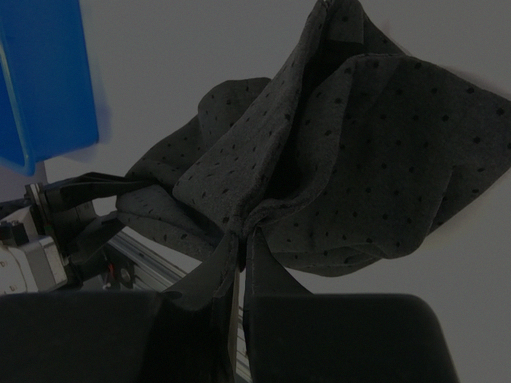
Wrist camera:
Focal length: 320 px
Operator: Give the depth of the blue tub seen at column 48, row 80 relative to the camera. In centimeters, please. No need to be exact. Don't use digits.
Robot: forty-seven centimetres
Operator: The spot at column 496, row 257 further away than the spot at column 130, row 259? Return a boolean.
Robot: false
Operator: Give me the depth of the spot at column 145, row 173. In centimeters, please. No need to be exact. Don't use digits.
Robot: thirty-six centimetres
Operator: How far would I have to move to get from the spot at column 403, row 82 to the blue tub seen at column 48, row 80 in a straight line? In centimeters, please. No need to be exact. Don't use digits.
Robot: forty-nine centimetres
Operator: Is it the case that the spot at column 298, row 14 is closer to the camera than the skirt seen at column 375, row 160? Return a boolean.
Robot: false
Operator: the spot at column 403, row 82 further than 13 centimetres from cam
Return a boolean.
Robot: true
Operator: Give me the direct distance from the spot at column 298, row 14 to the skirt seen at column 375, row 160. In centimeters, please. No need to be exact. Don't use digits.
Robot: fifteen centimetres
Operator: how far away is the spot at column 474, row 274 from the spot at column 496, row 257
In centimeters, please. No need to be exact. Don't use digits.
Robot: two centimetres
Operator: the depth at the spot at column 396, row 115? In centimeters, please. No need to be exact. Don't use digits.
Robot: twenty-three centimetres
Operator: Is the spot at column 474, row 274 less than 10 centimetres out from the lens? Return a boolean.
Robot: false
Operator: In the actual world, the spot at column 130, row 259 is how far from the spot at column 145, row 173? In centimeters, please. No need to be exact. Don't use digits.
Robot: thirty-one centimetres
